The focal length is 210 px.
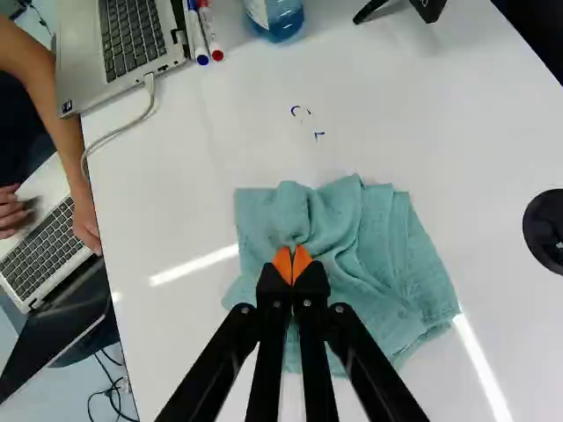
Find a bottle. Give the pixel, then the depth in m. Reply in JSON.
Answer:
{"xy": [279, 20], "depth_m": 0.258}

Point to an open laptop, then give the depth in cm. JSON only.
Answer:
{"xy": [123, 44], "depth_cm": 31.0}

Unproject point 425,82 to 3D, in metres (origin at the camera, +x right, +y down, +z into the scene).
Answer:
(0.162, -0.164, 0.248)

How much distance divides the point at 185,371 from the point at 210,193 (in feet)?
0.657

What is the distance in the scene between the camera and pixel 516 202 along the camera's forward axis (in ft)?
0.689

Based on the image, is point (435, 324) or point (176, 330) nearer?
point (435, 324)

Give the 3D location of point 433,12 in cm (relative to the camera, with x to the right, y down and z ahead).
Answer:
(14.5, -20.9, 20.4)

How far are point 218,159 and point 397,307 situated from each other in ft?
0.836

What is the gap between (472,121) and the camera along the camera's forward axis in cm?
23.1

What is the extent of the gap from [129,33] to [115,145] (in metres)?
0.184

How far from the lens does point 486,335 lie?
19.4 centimetres

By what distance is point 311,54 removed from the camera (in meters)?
0.277

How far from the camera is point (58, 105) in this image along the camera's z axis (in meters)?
0.310

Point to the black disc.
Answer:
[547, 232]

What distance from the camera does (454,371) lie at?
0.192 m

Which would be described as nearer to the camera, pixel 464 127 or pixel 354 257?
pixel 354 257

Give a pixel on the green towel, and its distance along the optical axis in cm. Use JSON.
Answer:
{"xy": [387, 256], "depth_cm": 19.4}

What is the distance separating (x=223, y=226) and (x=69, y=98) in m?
0.331

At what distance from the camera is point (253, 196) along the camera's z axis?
0.225 metres

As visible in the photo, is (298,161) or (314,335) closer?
(314,335)

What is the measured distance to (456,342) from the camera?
19.6 centimetres
